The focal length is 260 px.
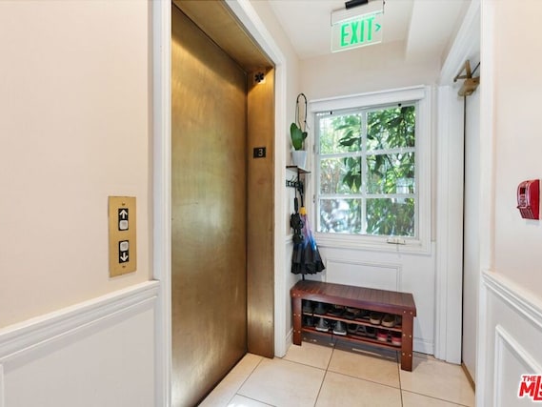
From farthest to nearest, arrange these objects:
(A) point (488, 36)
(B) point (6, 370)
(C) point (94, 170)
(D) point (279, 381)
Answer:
(D) point (279, 381), (A) point (488, 36), (C) point (94, 170), (B) point (6, 370)

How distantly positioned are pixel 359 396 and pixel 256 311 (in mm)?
880

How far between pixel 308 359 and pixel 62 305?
6.20 ft

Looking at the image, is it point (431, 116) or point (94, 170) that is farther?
point (431, 116)

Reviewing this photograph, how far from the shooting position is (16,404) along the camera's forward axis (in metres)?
0.57

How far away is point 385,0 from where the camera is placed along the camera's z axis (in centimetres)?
183

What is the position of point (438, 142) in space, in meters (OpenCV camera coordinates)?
(1.31, -0.48, 2.14)

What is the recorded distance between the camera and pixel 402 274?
7.53 ft

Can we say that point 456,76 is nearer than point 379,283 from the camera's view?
Yes

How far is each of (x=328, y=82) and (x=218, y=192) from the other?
1566 mm

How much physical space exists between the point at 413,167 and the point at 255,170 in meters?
1.37

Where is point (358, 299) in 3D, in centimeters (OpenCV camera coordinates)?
(68, 76, 210)

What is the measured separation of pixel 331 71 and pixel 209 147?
154 centimetres

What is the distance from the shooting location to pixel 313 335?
7.89ft

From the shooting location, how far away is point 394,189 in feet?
7.82

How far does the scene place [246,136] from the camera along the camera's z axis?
83.7 inches

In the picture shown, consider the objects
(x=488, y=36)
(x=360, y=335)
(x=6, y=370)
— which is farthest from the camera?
(x=360, y=335)

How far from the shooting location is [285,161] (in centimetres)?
210

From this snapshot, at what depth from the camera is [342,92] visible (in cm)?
245

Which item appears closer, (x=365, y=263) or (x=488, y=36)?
(x=488, y=36)

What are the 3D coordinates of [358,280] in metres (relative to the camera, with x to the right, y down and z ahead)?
(0.78, 0.69, 2.41)

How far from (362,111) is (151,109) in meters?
2.06

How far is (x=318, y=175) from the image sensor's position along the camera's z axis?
8.61 feet
